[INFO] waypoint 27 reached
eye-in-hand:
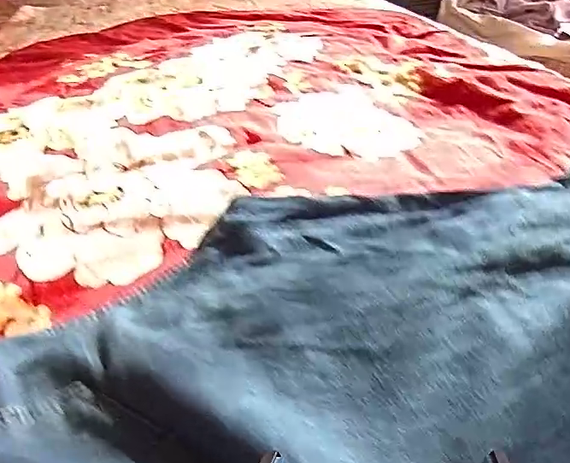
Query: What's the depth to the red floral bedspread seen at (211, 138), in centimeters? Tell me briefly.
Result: Roughly 36.3 cm from the viewpoint.
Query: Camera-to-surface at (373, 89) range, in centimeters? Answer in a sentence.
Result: The camera is 46.9 cm from the surface at (373, 89).
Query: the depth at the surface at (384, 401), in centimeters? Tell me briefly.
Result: Looks like 18.7 cm.
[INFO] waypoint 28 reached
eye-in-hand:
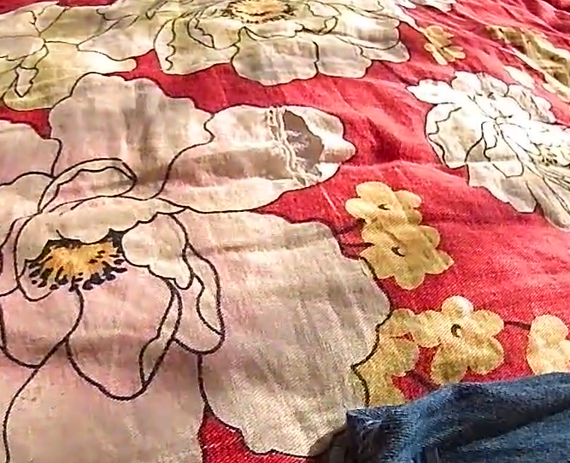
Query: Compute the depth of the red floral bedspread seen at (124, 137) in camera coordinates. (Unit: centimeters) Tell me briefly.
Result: Depth: 17.7 cm.
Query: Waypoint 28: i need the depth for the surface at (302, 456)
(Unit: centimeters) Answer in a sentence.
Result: It's about 11.1 cm away.
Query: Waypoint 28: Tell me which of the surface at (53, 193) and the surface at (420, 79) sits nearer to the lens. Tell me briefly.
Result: the surface at (53, 193)
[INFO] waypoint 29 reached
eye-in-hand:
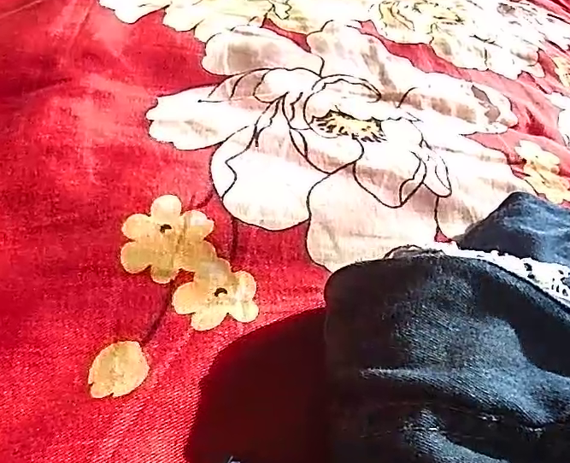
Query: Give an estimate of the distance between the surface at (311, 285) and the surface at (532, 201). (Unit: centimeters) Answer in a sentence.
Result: It's about 8.6 cm.
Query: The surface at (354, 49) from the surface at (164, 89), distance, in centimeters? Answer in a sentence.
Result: I get 10.6 cm.
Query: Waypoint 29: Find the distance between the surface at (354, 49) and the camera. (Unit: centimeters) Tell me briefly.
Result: Maybe 26.1 cm.
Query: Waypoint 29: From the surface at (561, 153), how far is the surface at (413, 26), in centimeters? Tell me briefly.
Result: Approximately 12.0 cm.
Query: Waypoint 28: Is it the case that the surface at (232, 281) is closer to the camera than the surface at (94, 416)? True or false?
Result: false
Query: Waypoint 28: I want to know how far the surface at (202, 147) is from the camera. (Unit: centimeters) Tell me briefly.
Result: Approximately 17.7 cm.
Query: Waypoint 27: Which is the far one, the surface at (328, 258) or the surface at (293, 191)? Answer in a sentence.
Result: The surface at (293, 191) is further away.
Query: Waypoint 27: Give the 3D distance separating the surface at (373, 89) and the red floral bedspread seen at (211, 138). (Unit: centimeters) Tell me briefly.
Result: Close to 17.9 cm.
